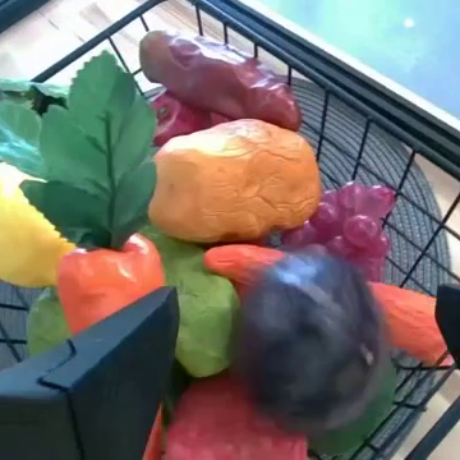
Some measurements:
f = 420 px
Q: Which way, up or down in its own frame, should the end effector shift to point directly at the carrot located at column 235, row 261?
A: Down.
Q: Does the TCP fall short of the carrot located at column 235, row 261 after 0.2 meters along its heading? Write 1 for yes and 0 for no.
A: 0
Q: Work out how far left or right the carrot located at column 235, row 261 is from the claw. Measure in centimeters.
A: 2.7 centimeters to the left.
